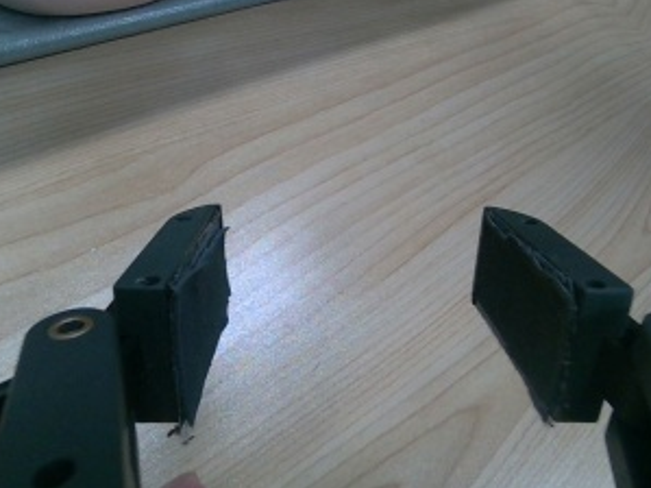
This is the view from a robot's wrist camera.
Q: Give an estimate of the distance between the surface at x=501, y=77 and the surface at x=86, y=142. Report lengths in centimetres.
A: ~21.2 centimetres
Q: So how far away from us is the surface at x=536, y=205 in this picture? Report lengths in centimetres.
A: Roughly 21.7 centimetres from the viewpoint.
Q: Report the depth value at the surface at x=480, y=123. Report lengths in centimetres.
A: It's 23.6 centimetres away.
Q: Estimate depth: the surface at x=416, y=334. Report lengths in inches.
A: Roughly 6.6 inches.
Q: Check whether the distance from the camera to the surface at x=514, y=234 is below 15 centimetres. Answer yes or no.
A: Yes
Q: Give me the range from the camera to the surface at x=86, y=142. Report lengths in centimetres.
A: Looks like 16.8 centimetres.
